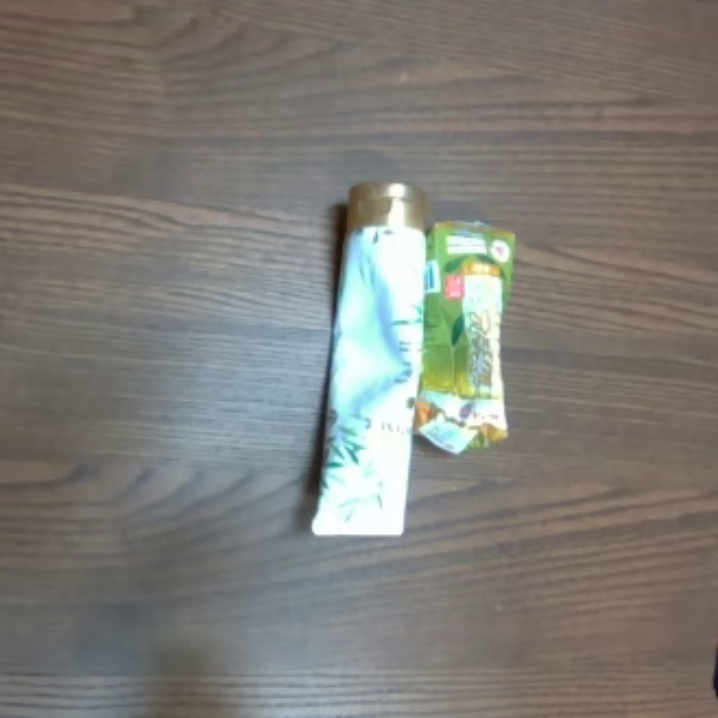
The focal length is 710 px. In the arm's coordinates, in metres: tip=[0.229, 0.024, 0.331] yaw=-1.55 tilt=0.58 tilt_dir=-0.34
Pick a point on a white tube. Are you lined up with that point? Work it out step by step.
White tube: at (376, 359)
Where the gripper would land: (201, 484)
Offset right in the image ≈ 0.100 m
Offset up in the image ≈ 0.075 m
Image right, in the arm's axes = (cos(yaw), sin(yaw)) = (cos(-1.55), sin(-1.55)) = (0.021, -1.000)
Image up, in the arm's axes = (-sin(yaw), cos(yaw)) = (1.000, 0.021)
Move = offset right × image right + offset up × image up = 0.100 × (0.021, -1.000) + 0.075 × (1.000, 0.021) = (0.077, -0.098) m
Target = tip + move = (0.229, 0.024) + (0.077, -0.098) = (0.306, -0.074) m
Length of the move = √(0.077² + (-0.098)²) = 0.125 m
Lined up (within 0.02 m)? 0.125 ≥ 0.02, so no
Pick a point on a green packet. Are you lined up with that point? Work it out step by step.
Green packet: at (463, 424)
Where the gripper would land: (201, 484)
Offset right in the image ≈ 0.150 m
Offset up in the image ≈ 0.036 m
Image right, in the arm's axes = (cos(yaw), sin(yaw)) = (cos(-1.55), sin(-1.55)) = (0.021, -1.000)
Image up, in the arm's axes = (-sin(yaw), cos(yaw)) = (1.000, 0.021)
Move = offset right × image right + offset up × image up = 0.150 × (0.021, -1.000) + 0.036 × (1.000, 0.021) = (0.039, -0.149) m
Target = tip + move = (0.229, 0.024) + (0.039, -0.149) = (0.268, -0.125) m
Length of the move = √(0.039² + (-0.149)²) = 0.154 m
Lined up (within 0.02 m)? 0.154 ≥ 0.02, so no
